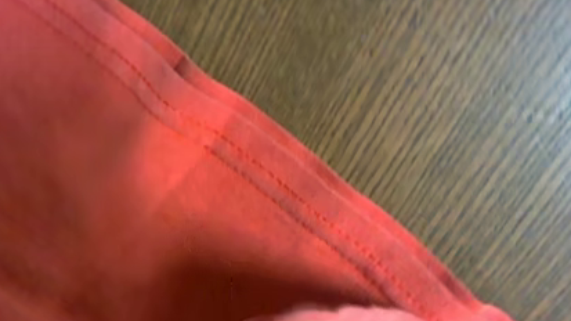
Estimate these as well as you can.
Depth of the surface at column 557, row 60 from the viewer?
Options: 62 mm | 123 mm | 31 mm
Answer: 123 mm
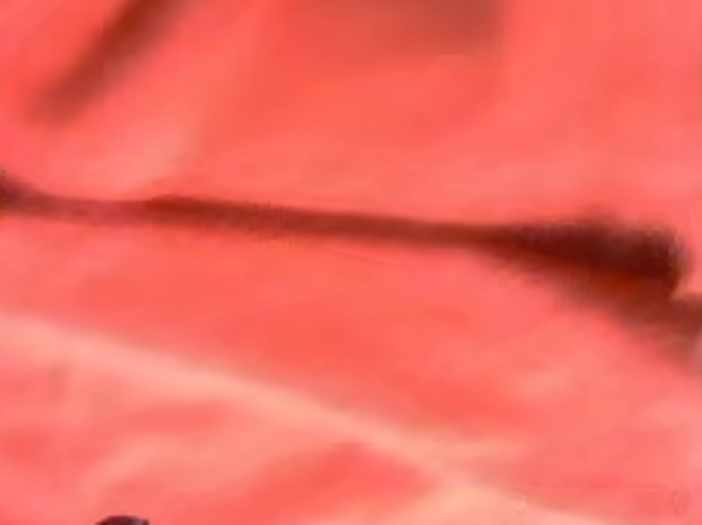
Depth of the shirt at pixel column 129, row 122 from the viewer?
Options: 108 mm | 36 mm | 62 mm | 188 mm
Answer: 188 mm
